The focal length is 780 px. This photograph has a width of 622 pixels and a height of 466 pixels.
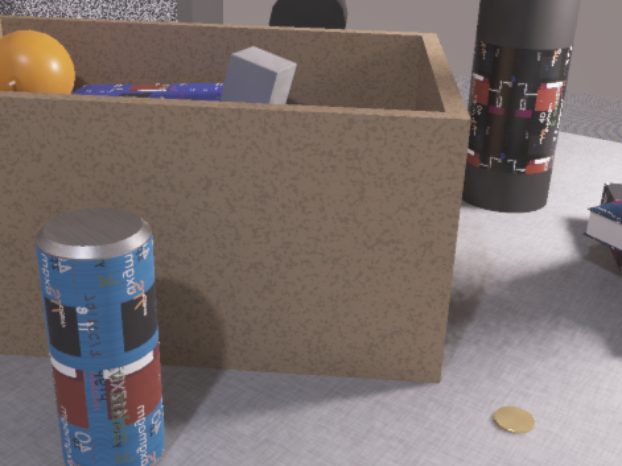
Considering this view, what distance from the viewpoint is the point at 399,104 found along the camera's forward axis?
67.1 centimetres

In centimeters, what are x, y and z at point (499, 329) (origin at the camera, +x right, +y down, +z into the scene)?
(13.3, 6.8, 55.1)

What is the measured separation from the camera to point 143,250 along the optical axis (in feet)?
1.184

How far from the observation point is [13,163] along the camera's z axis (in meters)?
0.449

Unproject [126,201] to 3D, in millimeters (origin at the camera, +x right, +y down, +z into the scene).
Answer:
(-107, -18, 454)

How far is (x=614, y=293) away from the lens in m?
0.605

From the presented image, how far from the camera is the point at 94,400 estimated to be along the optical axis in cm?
37.5

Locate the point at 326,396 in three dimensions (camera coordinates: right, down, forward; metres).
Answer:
(0.010, 0.099, 0.474)

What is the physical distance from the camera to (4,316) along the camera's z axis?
493 millimetres

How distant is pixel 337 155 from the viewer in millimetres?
433

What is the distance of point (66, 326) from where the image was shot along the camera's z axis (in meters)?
0.360

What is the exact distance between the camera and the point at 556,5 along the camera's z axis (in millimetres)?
671
